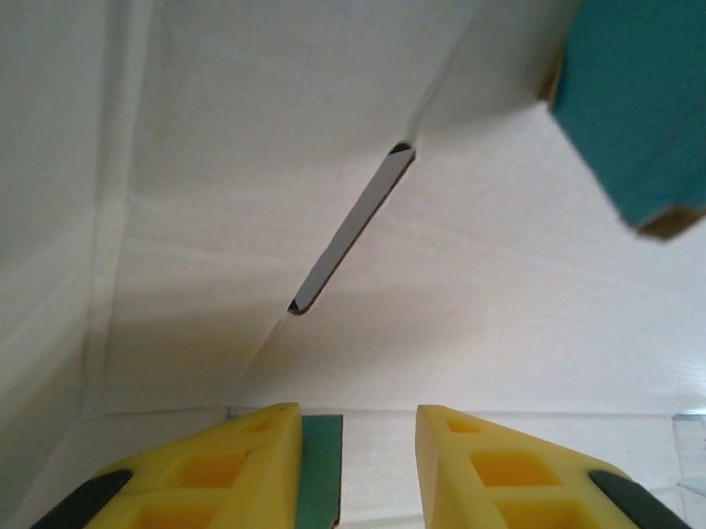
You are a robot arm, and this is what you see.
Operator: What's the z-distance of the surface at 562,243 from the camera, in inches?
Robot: 3.0
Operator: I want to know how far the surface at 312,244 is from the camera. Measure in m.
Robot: 0.065
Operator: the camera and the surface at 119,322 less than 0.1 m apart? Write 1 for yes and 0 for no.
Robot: 1
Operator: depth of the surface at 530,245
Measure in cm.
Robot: 7.4
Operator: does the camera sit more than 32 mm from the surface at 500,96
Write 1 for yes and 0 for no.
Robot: 1
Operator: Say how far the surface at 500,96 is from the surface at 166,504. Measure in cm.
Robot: 6.6
